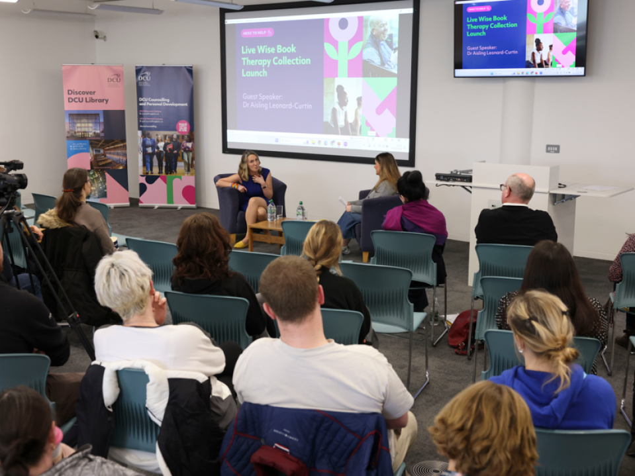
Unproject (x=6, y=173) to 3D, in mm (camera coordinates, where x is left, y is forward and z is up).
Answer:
(1648, 3210, 344)

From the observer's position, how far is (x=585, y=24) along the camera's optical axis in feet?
20.0

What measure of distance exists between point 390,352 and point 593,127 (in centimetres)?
396

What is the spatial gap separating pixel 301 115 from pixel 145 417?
6.95 m

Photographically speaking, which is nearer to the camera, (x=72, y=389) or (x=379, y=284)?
(x=72, y=389)

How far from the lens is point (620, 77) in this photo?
249 inches

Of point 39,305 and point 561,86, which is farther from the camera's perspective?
point 561,86

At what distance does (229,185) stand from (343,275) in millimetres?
4105

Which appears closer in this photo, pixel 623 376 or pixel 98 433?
pixel 98 433

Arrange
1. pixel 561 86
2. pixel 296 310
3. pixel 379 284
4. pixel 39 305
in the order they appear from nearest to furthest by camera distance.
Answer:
pixel 296 310
pixel 39 305
pixel 379 284
pixel 561 86

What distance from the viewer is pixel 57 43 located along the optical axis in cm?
1029

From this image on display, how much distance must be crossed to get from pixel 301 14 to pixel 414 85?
198cm

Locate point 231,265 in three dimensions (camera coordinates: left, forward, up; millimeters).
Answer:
(570, 4008, -184)

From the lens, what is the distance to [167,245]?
3998 millimetres

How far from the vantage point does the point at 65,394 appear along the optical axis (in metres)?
2.58

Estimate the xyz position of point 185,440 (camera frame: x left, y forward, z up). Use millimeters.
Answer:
(434, 1993, -667)

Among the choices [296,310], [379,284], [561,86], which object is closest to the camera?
[296,310]

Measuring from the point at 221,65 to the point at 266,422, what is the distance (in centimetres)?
815

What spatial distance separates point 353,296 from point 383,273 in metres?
0.59

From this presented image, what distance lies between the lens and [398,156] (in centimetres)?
792

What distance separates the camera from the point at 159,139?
974 centimetres

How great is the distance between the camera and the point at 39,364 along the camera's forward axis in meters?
2.21

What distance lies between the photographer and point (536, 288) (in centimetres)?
262
